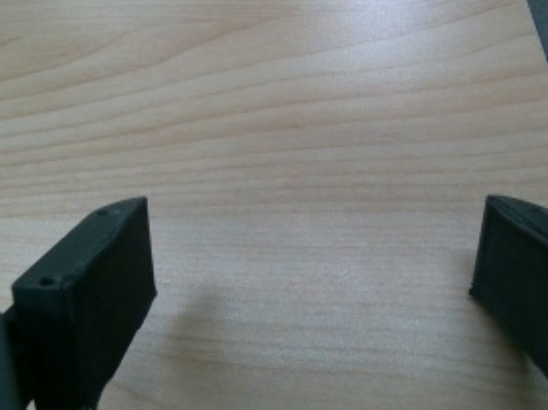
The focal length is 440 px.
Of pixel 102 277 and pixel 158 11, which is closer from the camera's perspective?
pixel 102 277

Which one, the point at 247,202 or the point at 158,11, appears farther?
the point at 158,11

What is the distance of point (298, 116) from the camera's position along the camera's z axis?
139 millimetres

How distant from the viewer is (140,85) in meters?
0.16

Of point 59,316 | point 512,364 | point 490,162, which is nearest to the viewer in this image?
point 59,316

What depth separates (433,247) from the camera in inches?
4.37

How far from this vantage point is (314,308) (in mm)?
108

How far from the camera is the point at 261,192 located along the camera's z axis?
12.6cm

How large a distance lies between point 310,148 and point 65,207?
7.6 cm

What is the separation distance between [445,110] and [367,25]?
4.7cm

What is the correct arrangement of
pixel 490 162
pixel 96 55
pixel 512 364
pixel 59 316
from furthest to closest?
pixel 96 55 → pixel 490 162 → pixel 512 364 → pixel 59 316

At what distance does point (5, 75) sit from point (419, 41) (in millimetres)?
156

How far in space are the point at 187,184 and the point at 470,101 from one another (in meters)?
0.09

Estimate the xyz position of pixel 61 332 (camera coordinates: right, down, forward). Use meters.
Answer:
(-0.031, 0.018, 0.064)

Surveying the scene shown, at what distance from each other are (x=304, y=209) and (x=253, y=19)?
0.09m

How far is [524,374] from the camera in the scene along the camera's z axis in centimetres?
9.4

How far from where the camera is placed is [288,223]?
12.0cm

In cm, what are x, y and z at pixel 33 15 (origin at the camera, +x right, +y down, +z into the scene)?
(-10.5, -8.3, 18.9)

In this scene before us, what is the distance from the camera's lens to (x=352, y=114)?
136mm

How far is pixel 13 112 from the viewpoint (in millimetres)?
159

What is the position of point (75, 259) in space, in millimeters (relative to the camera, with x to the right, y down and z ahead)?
(-31, 9, 69)

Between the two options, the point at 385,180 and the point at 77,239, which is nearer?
the point at 77,239

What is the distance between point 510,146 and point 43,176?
142 millimetres
